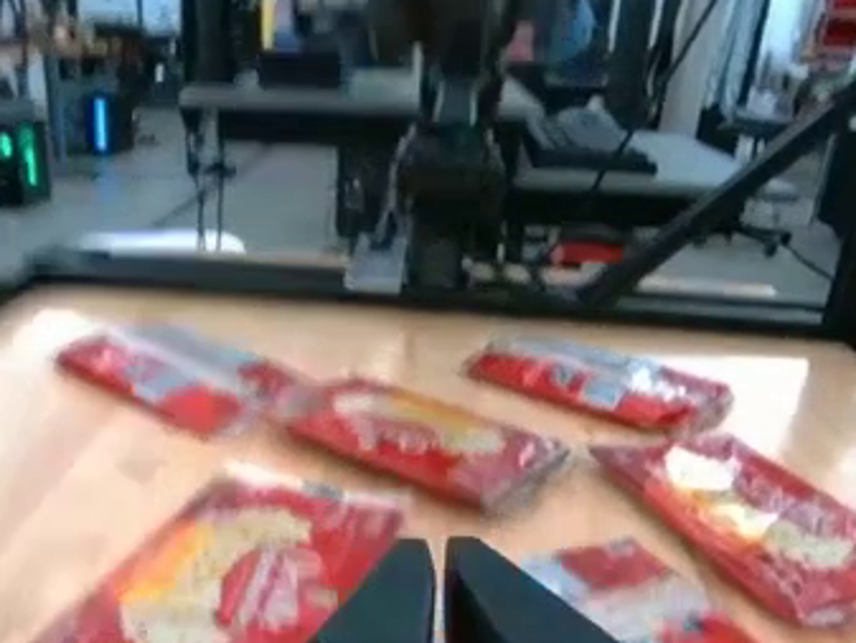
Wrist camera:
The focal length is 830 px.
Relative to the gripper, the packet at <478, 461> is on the right.
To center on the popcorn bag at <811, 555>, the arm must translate right.
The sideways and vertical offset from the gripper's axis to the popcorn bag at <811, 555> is 8 inches to the right and 5 inches down.
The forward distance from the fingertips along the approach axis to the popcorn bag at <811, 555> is 10 inches.
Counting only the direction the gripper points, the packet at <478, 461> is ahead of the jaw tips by 13 inches.
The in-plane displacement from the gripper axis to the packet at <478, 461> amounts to 2 inches to the right and 4 inches down.
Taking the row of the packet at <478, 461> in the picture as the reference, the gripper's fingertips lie below it.
